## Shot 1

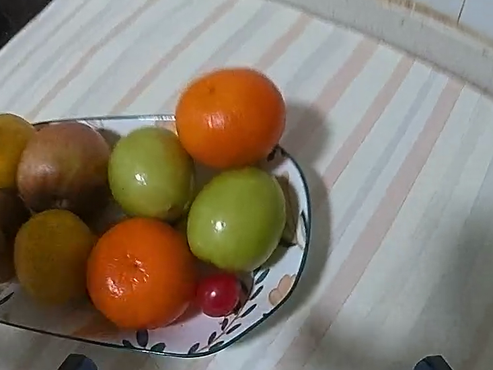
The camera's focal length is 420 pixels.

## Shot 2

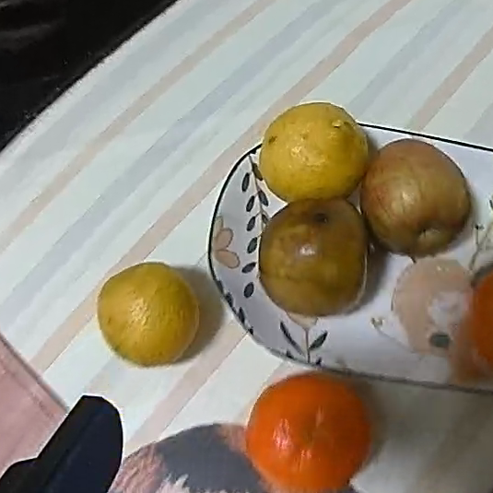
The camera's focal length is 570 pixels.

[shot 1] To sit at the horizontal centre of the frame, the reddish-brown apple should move right.
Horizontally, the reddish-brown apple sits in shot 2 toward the right.
